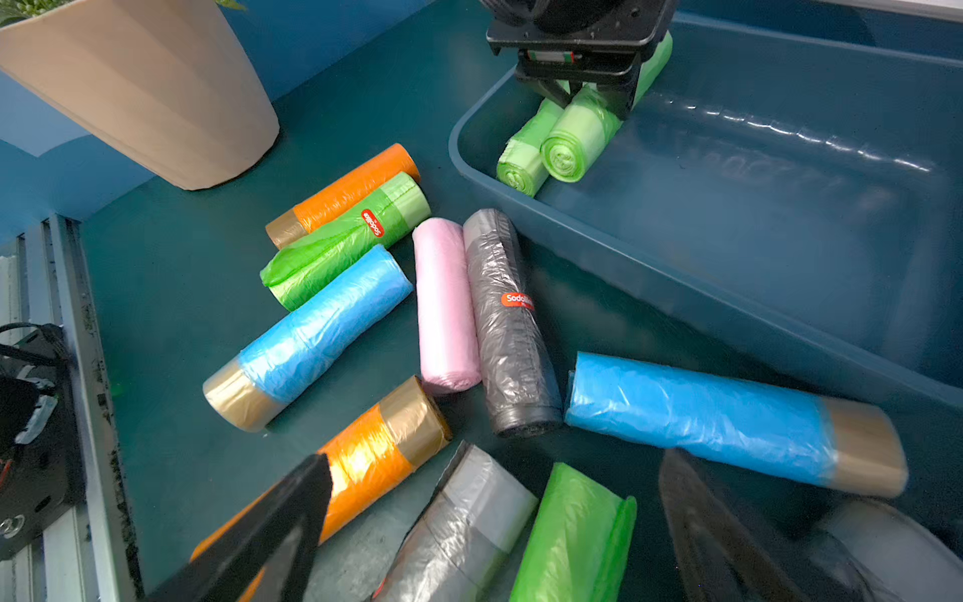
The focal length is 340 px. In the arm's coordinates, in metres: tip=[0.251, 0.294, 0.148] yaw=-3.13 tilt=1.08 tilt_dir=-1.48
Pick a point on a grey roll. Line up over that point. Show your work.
Grey roll: pixel (463, 531)
Going straight down, the gripper lands at: (519, 510)
Gap right in the image ≈ -0.028 m
Gap up in the image ≈ -0.009 m
Image right, in the arm's axes = (cos(yaw), sin(yaw)) = (cos(-3.13), sin(-3.13)) = (-1.000, -0.012)
Image up, in the arm's axes = (-sin(yaw), cos(yaw)) = (0.012, -1.000)
Move = gap right * image right + gap up * image up = -0.028 * (-1.000, -0.012) + (-0.009) * (0.012, -1.000) = (0.028, 0.009) m
Target = tip + move = (0.251, 0.294) + (0.028, 0.009) = (0.279, 0.303) m
Distance to move = sqrt(0.028^2 + 0.009^2) = 0.029 m
Lined up before moving (within 0.02 m)? 0.029 >= 0.02, so no
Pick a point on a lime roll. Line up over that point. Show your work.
Lime roll: pixel (573, 531)
Going straight down, the gripper lands at: (519, 510)
Gap right in the image ≈ 0.026 m
Gap up in the image ≈ -0.008 m
Image right, in the arm's axes = (cos(yaw), sin(yaw)) = (cos(-3.13), sin(-3.13)) = (-1.000, -0.012)
Image up, in the arm's axes = (-sin(yaw), cos(yaw)) = (0.012, -1.000)
Move = gap right * image right + gap up * image up = 0.026 * (-1.000, -0.012) + (-0.008) * (0.012, -1.000) = (-0.026, 0.008) m
Target = tip + move = (0.251, 0.294) + (-0.026, 0.008) = (0.225, 0.302) m
Distance to move = sqrt((-0.026)^2 + 0.008^2) = 0.027 m
Lined up before moving (within 0.02 m)? 0.027 >= 0.02, so no
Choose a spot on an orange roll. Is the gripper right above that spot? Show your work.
Orange roll: pixel (374, 454)
Going straight down, the gripper lands at: (519, 510)
Gap right in the image ≈ -0.083 m
Gap up in the image ≈ 0.026 m
Image right, in the arm's axes = (cos(yaw), sin(yaw)) = (cos(-3.13), sin(-3.13)) = (-1.000, -0.012)
Image up, in the arm's axes = (-sin(yaw), cos(yaw)) = (0.012, -1.000)
Move = gap right * image right + gap up * image up = -0.083 * (-1.000, -0.012) + 0.026 * (0.012, -1.000) = (0.083, -0.025) m
Target = tip + move = (0.251, 0.294) + (0.083, -0.025) = (0.334, 0.269) m
Distance to move = sqrt(0.083^2 + (-0.025)^2) = 0.087 m
Lined up (within 0.02 m)? 0.087 >= 0.02, so no
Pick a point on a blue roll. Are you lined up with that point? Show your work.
Blue roll: pixel (702, 416)
Going straight down, the gripper lands at: (519, 510)
Gap right in the image ≈ 0.099 m
Gap up in the image ≈ 0.039 m
Image right, in the arm's axes = (cos(yaw), sin(yaw)) = (cos(-3.13), sin(-3.13)) = (-1.000, -0.012)
Image up, in the arm's axes = (-sin(yaw), cos(yaw)) = (0.012, -1.000)
Move = gap right * image right + gap up * image up = 0.099 * (-1.000, -0.012) + 0.039 * (0.012, -1.000) = (-0.099, -0.040) m
Target = tip + move = (0.251, 0.294) + (-0.099, -0.040) = (0.152, 0.254) m
Distance to move = sqrt((-0.099)^2 + (-0.040)^2) = 0.107 m
Lined up (within 0.02 m)? 0.107 >= 0.02, so no
